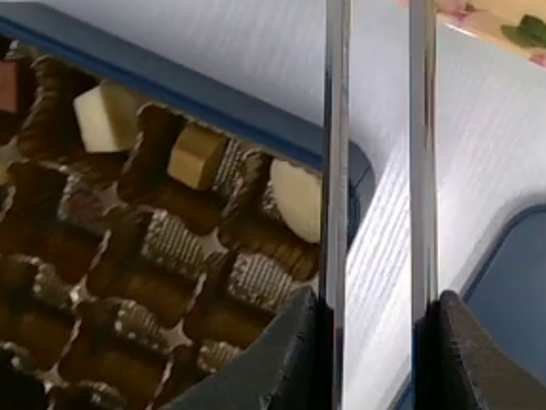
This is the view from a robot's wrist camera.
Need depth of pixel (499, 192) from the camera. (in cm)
About 30.8 centimetres
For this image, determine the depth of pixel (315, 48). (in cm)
About 31.3 centimetres
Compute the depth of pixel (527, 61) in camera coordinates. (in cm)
About 29.3 centimetres
